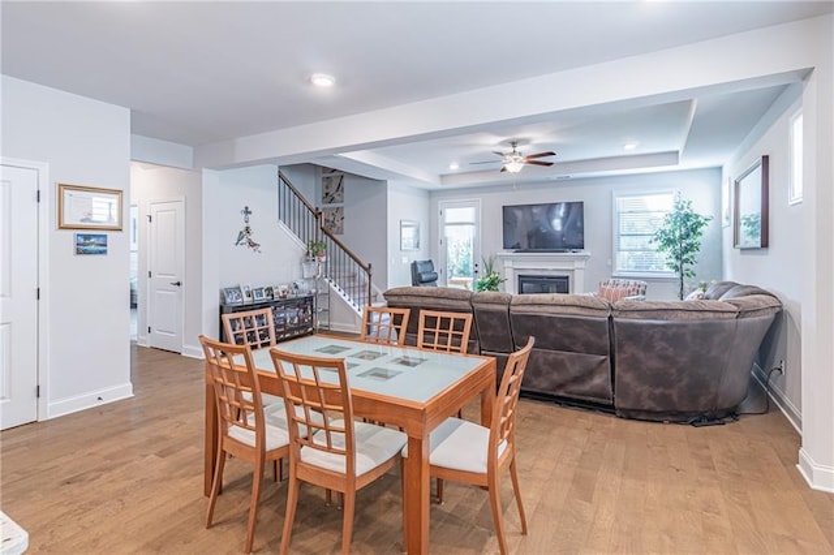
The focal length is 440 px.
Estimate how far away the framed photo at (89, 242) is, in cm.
401.4
